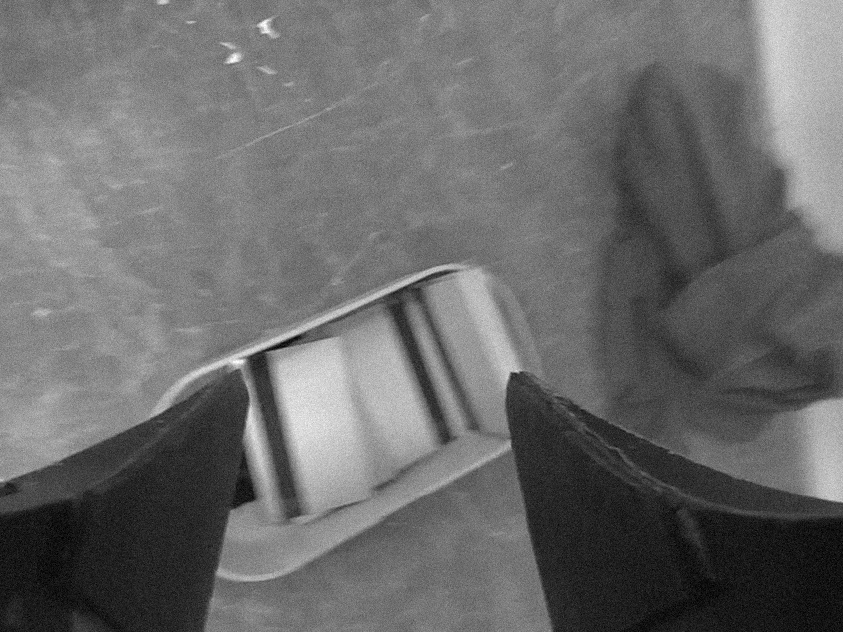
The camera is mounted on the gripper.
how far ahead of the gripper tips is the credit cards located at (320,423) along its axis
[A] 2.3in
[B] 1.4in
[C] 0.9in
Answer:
A
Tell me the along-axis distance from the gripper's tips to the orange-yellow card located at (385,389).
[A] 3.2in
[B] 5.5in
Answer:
A
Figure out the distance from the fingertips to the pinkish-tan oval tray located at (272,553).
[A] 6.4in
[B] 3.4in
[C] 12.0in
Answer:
A
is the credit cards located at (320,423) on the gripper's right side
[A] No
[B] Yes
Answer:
A
